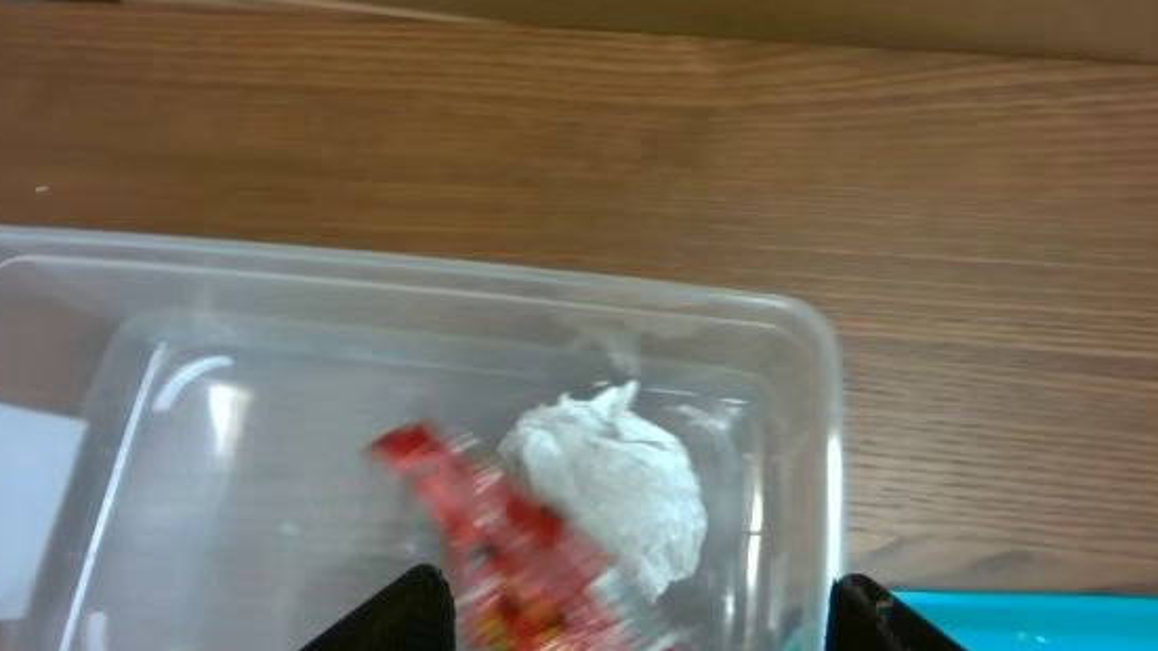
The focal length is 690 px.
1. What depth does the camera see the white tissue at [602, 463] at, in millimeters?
It's about 278 mm away.
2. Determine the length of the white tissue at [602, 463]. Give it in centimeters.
It measures roughly 8.7 cm.
